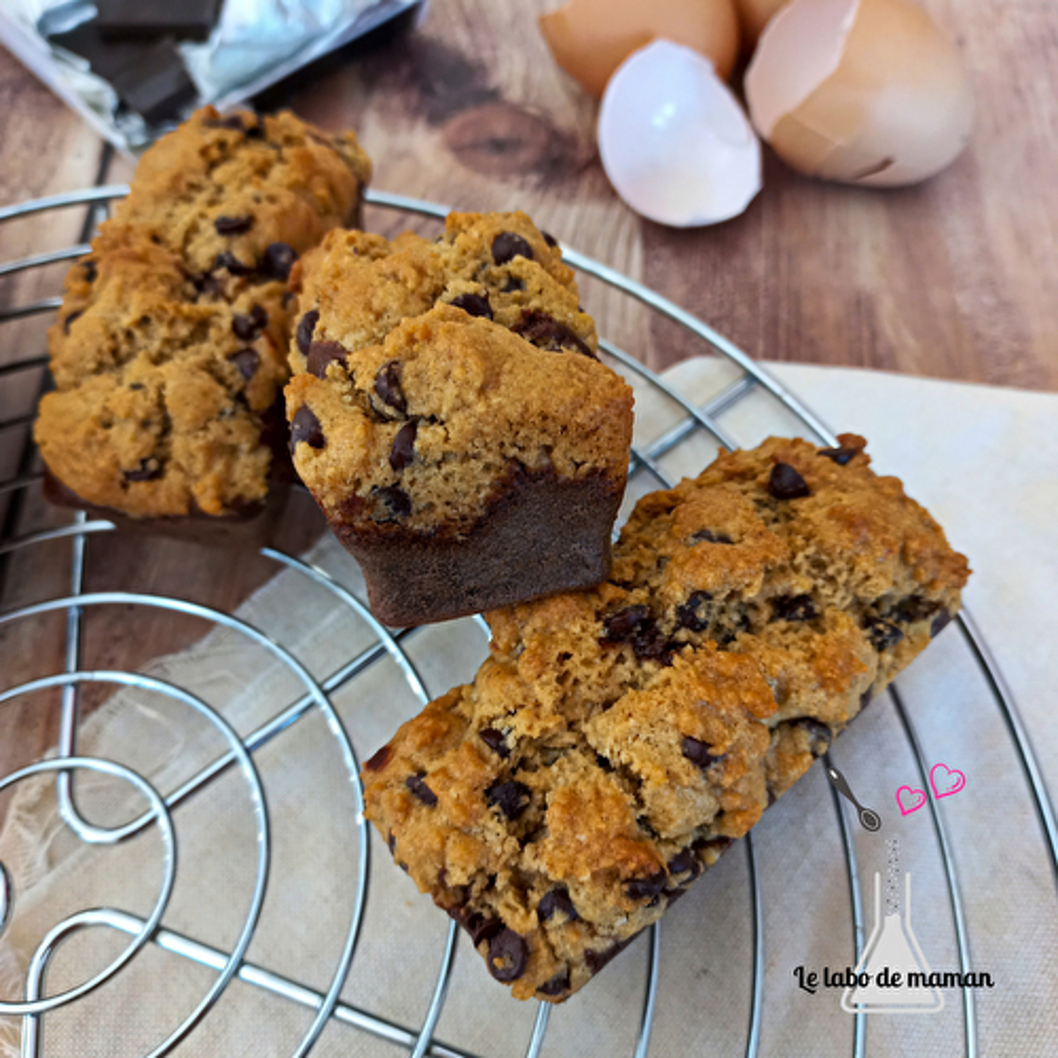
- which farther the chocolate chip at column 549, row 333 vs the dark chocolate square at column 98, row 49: the dark chocolate square
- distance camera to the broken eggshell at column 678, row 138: 11.5 inches
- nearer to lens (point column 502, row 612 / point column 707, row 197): point column 502, row 612
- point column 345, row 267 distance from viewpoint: 7.9 inches
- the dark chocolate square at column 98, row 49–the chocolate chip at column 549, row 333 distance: 6.4 inches
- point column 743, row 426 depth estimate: 10.6 inches
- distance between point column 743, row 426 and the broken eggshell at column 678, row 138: 2.9 inches
